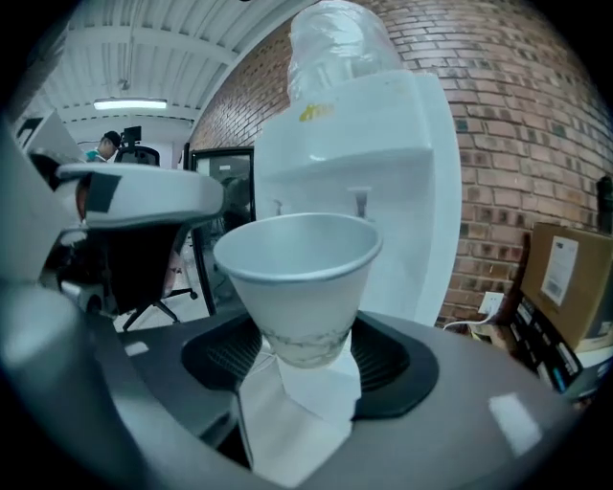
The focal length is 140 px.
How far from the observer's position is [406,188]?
0.385ft

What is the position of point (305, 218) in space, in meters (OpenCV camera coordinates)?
(-0.002, -0.016, 0.096)

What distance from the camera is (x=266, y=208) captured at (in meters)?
0.236

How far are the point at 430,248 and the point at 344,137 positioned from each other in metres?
0.142

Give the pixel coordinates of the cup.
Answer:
[299,277]

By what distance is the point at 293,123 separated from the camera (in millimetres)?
165

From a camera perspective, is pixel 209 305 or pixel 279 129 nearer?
pixel 279 129

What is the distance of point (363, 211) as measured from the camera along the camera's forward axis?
0.494ft

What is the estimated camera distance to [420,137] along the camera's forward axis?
0.307ft

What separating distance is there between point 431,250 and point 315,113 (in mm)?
199

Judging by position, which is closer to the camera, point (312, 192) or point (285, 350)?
point (285, 350)

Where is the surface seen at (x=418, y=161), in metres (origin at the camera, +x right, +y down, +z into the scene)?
(0.099, -0.073, 0.103)

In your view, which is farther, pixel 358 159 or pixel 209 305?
pixel 209 305

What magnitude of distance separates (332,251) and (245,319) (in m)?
0.066

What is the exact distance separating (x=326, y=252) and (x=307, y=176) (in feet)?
0.393

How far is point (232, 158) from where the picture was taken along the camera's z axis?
0.641 meters

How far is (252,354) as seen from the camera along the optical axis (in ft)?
0.245

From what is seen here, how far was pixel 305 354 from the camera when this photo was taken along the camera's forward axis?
66 millimetres
